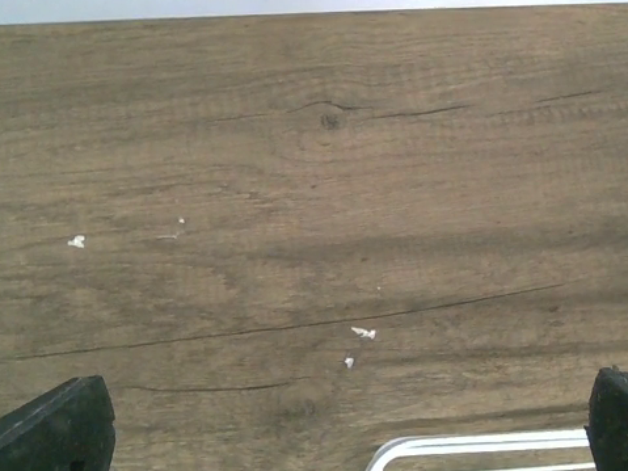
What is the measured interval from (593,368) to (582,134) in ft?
0.537

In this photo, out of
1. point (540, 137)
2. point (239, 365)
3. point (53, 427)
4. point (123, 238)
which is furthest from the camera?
point (540, 137)

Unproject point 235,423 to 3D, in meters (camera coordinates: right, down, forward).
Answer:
(-0.044, 0.106, 0.297)

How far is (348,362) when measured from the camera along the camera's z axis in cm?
30.8

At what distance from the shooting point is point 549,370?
309 millimetres

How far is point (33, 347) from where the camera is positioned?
0.306 metres

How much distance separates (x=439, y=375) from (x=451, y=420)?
2.6 cm

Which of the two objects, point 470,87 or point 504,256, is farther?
point 470,87

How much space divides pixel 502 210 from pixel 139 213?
0.778 ft

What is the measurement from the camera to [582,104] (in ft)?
1.193

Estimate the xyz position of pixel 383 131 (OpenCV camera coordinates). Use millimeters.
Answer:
(48, -72, 353)

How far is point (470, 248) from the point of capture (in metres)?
0.330

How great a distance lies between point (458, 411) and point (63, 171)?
0.288 m

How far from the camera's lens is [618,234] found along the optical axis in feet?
1.099

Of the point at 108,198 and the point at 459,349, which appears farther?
the point at 108,198

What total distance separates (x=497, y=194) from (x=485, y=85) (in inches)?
3.37

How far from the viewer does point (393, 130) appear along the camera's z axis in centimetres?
35.3

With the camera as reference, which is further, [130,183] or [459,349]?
[130,183]

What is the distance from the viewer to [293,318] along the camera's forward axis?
0.315 meters

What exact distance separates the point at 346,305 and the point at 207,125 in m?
0.152

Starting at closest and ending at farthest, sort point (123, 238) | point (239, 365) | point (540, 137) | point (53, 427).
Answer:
point (53, 427) < point (239, 365) < point (123, 238) < point (540, 137)

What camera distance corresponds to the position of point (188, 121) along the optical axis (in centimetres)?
35.0

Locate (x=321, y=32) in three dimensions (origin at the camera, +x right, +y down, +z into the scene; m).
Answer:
(0.006, -0.150, 0.375)
